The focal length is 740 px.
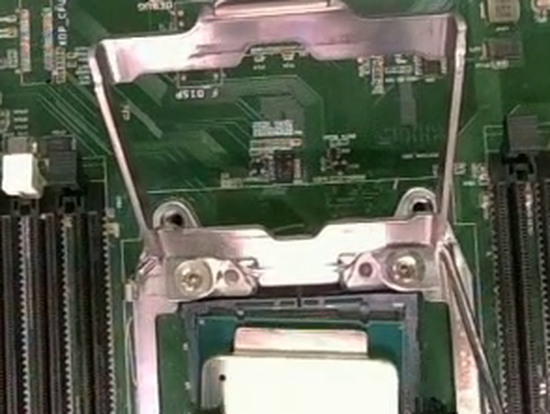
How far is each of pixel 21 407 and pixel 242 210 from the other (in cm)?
6.7

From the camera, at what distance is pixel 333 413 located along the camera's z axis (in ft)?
0.523

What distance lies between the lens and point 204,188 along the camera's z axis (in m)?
0.170

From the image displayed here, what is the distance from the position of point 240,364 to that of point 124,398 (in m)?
0.030

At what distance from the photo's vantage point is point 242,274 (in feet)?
0.533

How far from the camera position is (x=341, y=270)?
0.528 feet

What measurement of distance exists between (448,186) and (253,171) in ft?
0.142

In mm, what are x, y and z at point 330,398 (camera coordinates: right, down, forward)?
(11, 39, 160)

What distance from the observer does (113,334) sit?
172 millimetres

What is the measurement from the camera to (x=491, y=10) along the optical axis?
162mm

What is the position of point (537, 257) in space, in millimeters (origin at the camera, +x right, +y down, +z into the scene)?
(57, 11, 164)

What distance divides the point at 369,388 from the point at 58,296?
2.81 inches

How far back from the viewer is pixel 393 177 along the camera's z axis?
16.8 cm

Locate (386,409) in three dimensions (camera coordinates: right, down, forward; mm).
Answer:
(23, 42, 160)

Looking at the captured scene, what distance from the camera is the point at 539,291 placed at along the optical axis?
0.164 metres

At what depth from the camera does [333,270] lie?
0.161m

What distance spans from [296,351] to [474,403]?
4.1cm

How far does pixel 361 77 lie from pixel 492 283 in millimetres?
54
